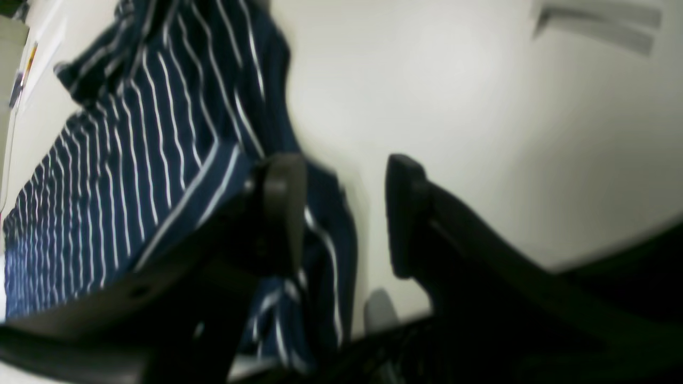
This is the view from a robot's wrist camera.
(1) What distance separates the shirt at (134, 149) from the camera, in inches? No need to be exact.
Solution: 13 in
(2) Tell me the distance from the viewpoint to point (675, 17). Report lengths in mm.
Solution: 126 mm
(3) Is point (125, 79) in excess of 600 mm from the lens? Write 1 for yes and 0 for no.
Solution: 0
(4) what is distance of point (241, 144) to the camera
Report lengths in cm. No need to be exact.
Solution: 25 cm
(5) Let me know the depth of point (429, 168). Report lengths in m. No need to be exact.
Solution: 0.17 m
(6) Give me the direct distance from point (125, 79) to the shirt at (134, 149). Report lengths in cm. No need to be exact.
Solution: 10 cm
